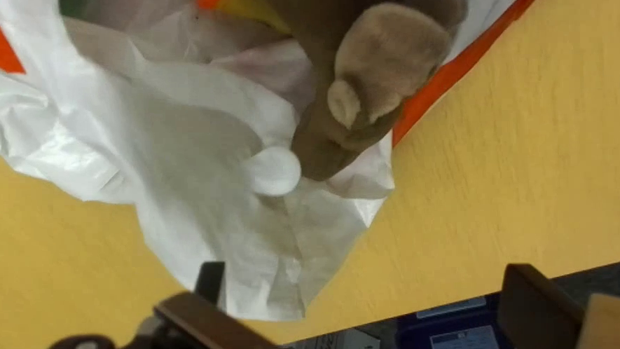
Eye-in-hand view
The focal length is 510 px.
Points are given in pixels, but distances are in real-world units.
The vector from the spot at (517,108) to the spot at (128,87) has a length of 287 mm.
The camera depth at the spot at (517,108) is 366 mm.
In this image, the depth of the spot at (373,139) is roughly 272 mm.
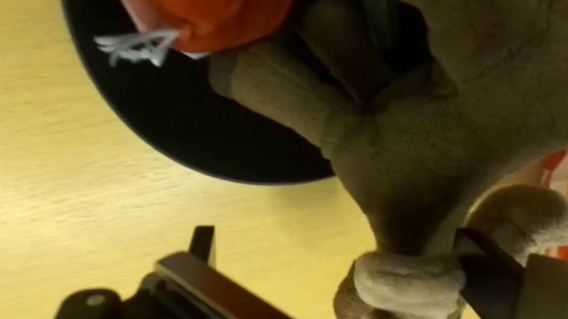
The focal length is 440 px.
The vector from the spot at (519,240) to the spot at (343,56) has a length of 93 mm.
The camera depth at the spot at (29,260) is 295 mm.
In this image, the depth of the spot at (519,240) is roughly 156 mm.
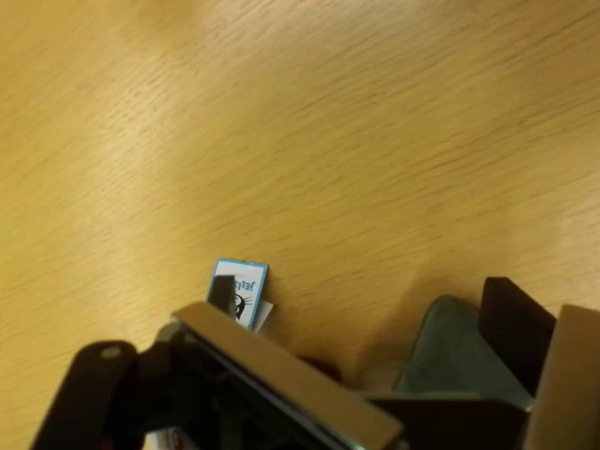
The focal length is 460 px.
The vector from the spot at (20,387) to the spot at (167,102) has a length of 262 mm.
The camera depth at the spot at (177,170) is 265 mm.
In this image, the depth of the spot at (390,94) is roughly 218 mm.
